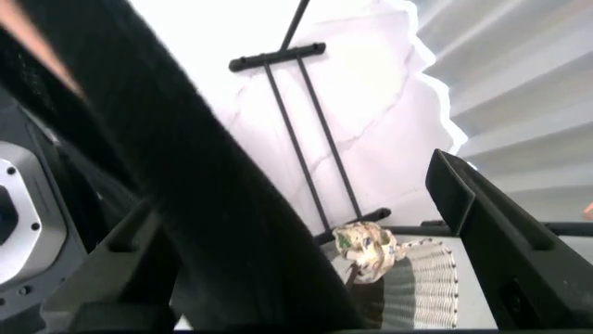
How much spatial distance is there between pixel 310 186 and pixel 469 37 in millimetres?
813

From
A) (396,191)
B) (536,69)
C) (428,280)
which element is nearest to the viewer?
(428,280)

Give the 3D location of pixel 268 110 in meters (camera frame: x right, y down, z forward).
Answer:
(-0.098, -0.209, 1.099)

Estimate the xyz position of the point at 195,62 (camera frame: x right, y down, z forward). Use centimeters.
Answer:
(-35.0, -36.9, 104.2)

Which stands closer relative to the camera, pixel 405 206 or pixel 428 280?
pixel 428 280

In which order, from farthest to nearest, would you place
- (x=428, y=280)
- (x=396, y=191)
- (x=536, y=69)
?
(x=396, y=191)
(x=536, y=69)
(x=428, y=280)

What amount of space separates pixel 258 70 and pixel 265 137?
10.03 inches

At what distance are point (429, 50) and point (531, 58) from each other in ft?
1.407

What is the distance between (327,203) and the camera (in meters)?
1.109

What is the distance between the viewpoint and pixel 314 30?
1.202 m

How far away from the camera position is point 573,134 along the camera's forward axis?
3.035 feet

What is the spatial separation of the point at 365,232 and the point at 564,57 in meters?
0.817

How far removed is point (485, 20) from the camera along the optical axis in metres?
1.022

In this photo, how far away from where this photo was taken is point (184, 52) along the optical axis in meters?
1.035

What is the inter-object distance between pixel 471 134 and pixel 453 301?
84.6 centimetres

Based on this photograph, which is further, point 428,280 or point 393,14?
point 393,14

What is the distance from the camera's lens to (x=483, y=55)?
1.093 m

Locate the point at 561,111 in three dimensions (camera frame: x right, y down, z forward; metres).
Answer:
(0.847, -0.178, 0.932)

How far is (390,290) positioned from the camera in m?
0.916

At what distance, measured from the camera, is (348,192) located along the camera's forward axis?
114.0 centimetres

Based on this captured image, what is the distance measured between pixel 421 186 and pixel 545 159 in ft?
1.400

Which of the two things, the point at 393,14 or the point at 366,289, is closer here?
the point at 366,289

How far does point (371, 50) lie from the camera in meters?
1.266
